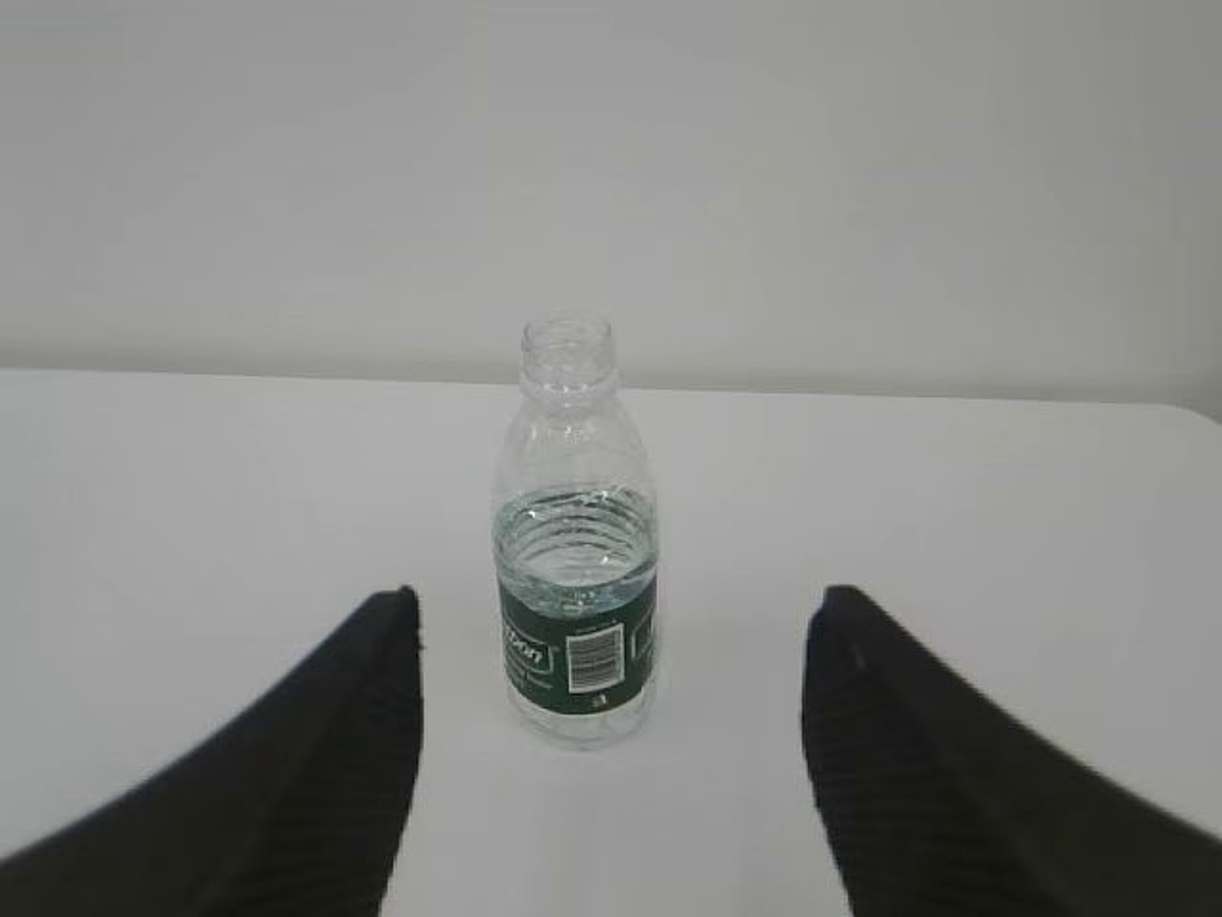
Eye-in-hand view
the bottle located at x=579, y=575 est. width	2.3 inches
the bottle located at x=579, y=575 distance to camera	12.8 inches
